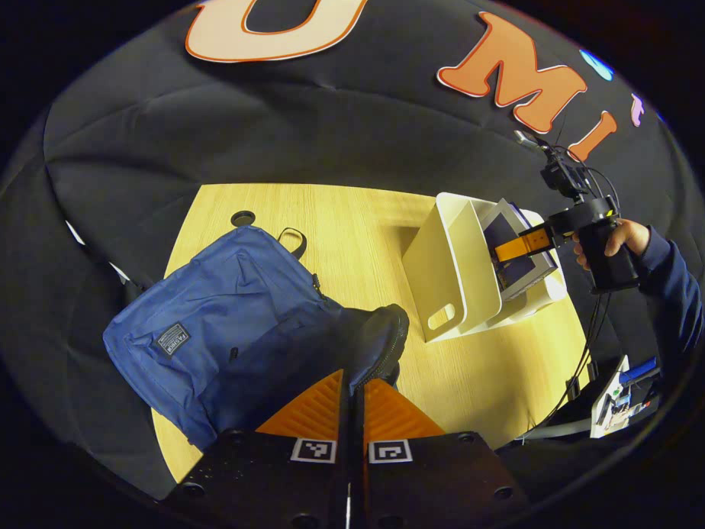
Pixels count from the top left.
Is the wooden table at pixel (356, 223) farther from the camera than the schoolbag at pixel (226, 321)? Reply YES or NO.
YES.
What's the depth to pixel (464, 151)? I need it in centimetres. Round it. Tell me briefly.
Pixel (464, 151) lies at roughly 52 cm from the camera.
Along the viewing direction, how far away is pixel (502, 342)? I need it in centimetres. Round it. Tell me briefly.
In this image, the depth of pixel (502, 342) is roughly 48 cm.
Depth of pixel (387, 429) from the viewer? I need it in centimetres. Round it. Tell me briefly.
Looking through the camera, pixel (387, 429) is about 8 cm away.
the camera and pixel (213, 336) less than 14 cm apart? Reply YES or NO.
NO.
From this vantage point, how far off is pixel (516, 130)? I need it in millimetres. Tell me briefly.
The distance between the lens and pixel (516, 130) is 422 mm.
